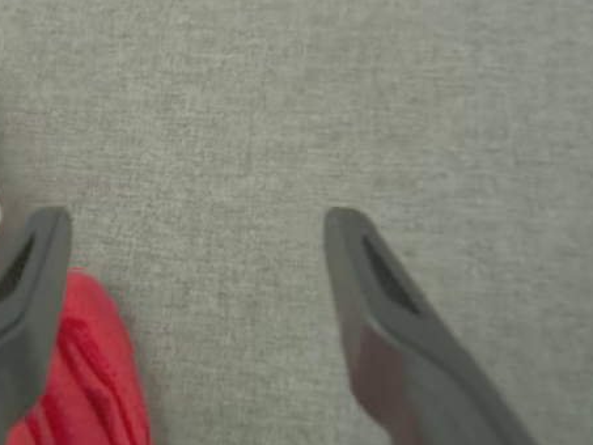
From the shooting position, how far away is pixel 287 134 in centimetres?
19.3

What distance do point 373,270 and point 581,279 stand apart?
103 mm

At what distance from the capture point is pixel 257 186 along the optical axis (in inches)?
7.31

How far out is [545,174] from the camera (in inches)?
7.50

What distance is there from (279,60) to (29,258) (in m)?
0.134

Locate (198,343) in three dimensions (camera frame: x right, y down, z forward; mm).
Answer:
(-26, 32, 168)

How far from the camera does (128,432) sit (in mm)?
148

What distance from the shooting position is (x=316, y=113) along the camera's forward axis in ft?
0.644

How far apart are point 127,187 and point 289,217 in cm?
4.9

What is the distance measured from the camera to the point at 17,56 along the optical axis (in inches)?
8.06

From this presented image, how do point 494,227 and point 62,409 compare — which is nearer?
point 62,409

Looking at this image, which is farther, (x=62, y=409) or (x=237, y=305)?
(x=237, y=305)

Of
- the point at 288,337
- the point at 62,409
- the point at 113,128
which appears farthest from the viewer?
the point at 113,128

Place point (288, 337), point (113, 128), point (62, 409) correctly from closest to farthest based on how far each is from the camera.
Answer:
point (62, 409), point (288, 337), point (113, 128)

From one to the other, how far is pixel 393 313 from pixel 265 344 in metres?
0.085

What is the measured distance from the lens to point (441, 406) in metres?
0.078

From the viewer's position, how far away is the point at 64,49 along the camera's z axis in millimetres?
206

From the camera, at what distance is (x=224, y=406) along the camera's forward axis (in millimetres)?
163

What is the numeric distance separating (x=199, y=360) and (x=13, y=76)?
4.55 inches

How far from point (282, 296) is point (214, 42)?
0.089m

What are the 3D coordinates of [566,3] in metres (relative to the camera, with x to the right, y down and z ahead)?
(0.086, -0.071, 0.216)

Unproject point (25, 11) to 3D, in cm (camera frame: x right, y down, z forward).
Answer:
(-9.7, -7.6, 21.4)

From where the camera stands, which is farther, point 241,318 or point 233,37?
point 233,37
